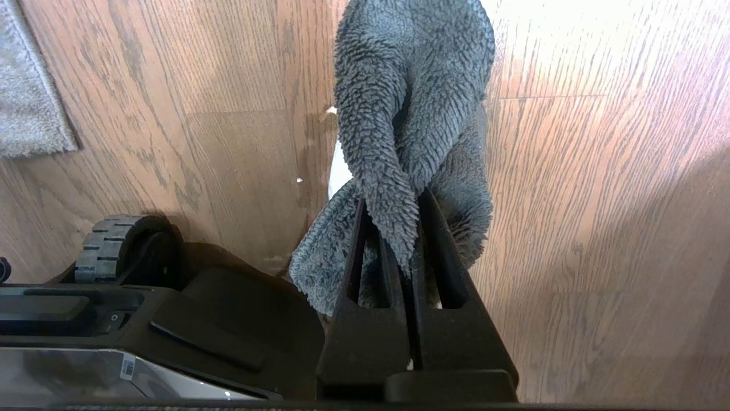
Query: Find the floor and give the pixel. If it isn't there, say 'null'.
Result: (599, 199)
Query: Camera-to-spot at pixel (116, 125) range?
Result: 468 millimeters from the camera.
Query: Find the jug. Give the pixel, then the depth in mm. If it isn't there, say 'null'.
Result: null
